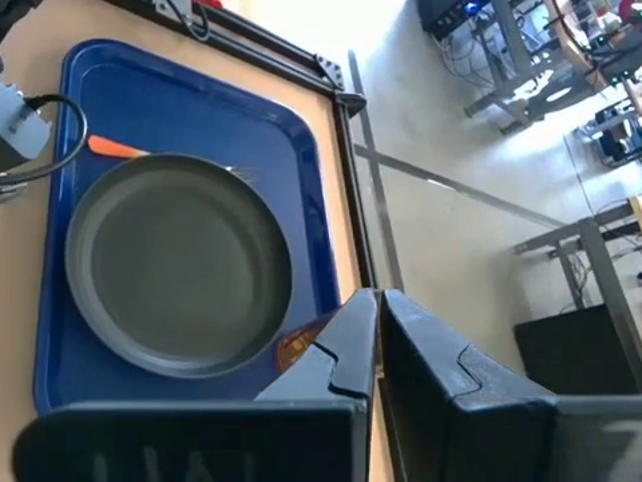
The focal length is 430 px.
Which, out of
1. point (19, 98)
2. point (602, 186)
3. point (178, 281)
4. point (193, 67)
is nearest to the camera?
point (19, 98)

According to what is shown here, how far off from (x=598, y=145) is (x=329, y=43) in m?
4.001

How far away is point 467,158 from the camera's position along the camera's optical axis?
11.200 feet

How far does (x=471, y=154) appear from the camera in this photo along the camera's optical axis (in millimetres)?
3500

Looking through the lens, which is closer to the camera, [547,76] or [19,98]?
[19,98]

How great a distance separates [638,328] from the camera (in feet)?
8.475

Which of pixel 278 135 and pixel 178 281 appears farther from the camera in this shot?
pixel 278 135

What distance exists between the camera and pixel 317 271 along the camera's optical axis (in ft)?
2.108

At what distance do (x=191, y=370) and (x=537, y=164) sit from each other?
464.4 centimetres

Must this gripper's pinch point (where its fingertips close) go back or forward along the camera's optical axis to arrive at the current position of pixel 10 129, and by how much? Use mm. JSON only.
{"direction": "forward", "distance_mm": 236}

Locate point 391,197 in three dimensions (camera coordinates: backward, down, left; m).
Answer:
(-2.537, -0.255, -0.414)

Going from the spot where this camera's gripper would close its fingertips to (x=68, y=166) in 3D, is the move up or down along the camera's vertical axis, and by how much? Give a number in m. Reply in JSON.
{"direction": "up", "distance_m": 0.095}

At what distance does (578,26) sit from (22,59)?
13.680ft

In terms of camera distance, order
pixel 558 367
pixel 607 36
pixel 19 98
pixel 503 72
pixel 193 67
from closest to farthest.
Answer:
pixel 19 98
pixel 193 67
pixel 558 367
pixel 607 36
pixel 503 72

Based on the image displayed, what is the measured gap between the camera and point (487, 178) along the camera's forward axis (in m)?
3.504

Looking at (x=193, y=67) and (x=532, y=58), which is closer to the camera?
(x=193, y=67)

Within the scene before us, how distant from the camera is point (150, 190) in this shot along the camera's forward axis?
48.6 centimetres

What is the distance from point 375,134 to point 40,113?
2.375m

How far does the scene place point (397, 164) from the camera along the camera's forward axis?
107.55 inches

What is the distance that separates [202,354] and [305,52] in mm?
592

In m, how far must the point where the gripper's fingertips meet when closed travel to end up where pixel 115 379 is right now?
0.394

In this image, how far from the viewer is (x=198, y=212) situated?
0.524 meters

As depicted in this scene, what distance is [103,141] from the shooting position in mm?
499

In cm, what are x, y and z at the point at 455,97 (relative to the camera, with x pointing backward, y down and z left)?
(-375.3, -126.4, -118.3)

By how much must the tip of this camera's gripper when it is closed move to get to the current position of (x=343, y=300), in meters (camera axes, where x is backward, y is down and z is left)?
(-0.549, 0.071, -0.017)

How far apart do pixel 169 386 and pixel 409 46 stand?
3666 millimetres

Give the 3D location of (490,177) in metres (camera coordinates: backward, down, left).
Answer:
(-3.551, -0.530, -1.413)
